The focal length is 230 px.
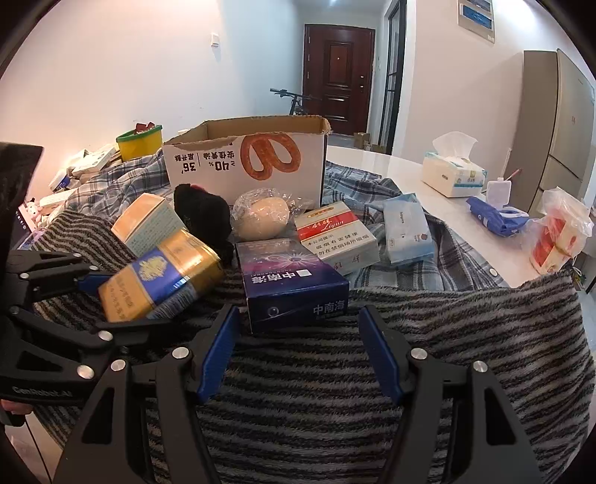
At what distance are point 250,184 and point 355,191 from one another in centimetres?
16.1

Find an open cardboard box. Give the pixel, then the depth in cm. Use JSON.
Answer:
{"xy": [246, 160], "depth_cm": 24.3}

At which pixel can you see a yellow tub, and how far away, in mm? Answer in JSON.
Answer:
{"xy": [139, 143], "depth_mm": 440}

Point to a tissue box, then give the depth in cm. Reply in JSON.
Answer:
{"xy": [452, 174], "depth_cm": 33.7}

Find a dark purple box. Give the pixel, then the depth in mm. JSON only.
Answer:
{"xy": [291, 283], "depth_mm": 110}

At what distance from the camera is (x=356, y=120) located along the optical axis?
354.2 centimetres

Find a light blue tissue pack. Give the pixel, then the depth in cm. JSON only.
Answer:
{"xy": [408, 227], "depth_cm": 19.0}

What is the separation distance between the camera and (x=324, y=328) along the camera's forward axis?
5.23 inches

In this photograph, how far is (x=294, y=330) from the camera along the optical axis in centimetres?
13.0

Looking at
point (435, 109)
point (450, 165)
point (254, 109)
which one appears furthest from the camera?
point (254, 109)

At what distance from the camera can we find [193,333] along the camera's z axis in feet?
0.411

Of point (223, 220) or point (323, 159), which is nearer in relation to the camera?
point (223, 220)

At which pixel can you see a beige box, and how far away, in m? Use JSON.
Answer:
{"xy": [149, 223], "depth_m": 0.153}

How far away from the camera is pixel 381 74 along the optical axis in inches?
96.67

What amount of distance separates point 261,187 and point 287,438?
0.810ft

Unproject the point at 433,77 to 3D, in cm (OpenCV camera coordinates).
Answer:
(89.9, -113.4, 98.8)

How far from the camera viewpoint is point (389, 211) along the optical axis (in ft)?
0.711

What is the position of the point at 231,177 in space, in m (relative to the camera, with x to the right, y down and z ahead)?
(-0.079, -0.086, 0.260)

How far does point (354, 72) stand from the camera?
2967 millimetres

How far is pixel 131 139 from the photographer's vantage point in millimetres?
427

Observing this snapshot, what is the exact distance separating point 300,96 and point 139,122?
1666 mm

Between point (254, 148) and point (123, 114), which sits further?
point (123, 114)

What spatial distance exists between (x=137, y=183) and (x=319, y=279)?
344 mm
